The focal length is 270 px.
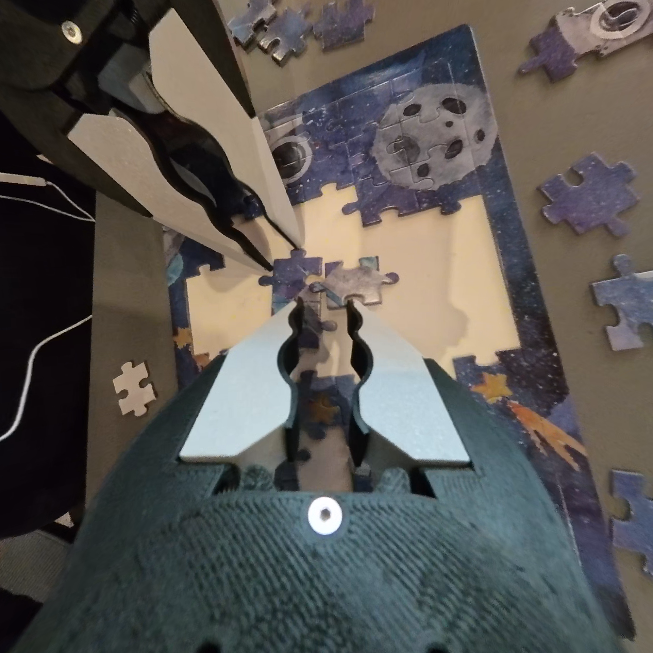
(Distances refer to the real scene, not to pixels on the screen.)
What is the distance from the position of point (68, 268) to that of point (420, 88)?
10.95 inches

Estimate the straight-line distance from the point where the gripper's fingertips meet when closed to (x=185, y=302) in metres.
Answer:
0.102

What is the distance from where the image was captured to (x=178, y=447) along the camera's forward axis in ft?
0.214

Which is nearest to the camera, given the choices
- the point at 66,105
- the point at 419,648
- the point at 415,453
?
the point at 419,648

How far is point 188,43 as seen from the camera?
10.6 centimetres

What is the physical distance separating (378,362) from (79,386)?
0.796ft

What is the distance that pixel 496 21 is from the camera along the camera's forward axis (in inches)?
5.78

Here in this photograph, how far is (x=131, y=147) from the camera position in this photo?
121 mm

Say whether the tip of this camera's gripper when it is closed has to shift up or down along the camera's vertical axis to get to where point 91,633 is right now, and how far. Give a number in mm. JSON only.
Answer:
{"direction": "down", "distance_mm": 57}

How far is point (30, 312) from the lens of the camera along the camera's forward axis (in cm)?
19.4

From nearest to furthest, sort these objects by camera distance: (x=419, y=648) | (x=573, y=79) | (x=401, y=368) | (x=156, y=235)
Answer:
(x=419, y=648) < (x=401, y=368) < (x=573, y=79) < (x=156, y=235)

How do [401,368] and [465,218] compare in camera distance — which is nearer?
[401,368]

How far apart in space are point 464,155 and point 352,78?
8.6 cm

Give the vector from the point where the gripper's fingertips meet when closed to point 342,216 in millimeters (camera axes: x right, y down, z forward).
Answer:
(9, -50, 9)

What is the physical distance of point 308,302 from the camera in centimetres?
16.3

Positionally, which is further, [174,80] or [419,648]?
[174,80]

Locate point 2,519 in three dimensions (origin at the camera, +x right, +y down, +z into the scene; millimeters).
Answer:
(-232, 138, 196)

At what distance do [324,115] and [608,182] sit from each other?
153 millimetres

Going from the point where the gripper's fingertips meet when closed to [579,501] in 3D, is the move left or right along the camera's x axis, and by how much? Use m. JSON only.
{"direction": "right", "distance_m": 0.112}

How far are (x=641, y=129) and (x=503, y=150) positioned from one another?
0.183 feet

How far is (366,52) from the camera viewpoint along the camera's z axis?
16.6 centimetres

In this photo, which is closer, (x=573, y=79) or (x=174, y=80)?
(x=174, y=80)

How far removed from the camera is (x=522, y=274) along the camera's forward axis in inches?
5.30

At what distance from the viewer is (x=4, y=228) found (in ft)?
0.630

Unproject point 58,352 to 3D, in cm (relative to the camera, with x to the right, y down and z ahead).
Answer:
(-19.9, 1.9, 20.4)

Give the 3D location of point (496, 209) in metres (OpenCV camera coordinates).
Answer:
(0.087, -0.060, 0.140)

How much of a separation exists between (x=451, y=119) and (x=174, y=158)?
0.185m
